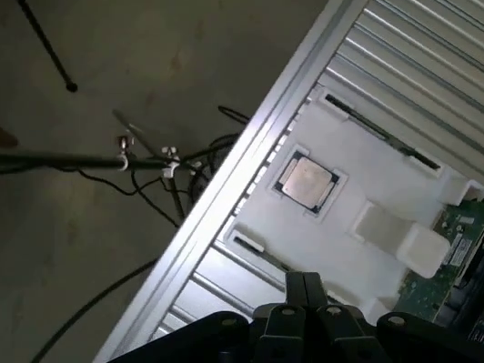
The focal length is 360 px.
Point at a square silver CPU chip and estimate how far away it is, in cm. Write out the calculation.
Position in the image: (306, 181)
Edge pixels: (285, 169), (328, 195)
Span in the image = sqrt((328 - 285)^2 + (195 - 169)^2) = 50 px
Real span ≈ 5.0 cm
Distance = focal length * real span / span in the image = 360 * 5.0 / 50 = 36.0 cm
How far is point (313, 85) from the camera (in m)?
0.386
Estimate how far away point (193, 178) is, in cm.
108.2
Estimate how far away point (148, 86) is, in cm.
124.2
